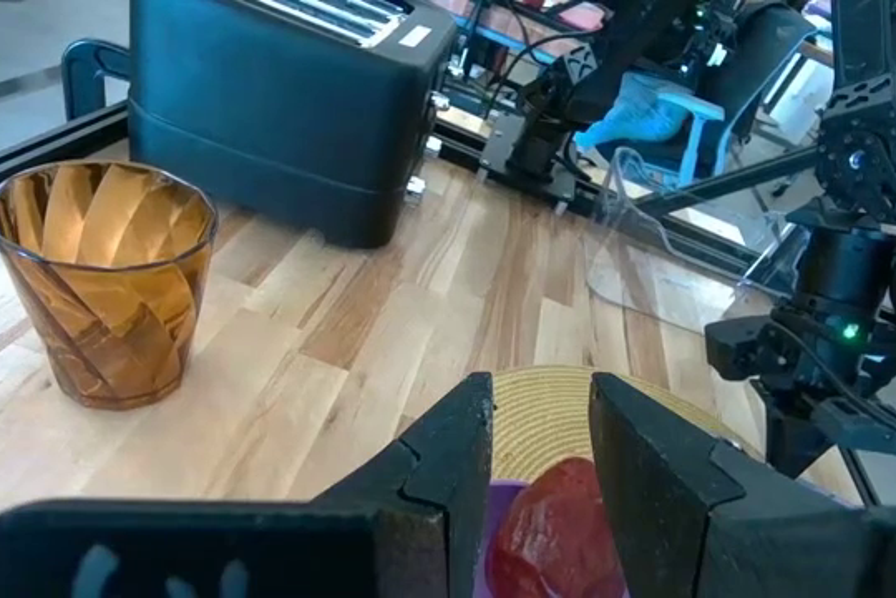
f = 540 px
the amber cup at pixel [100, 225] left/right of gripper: left
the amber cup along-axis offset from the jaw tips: 19cm
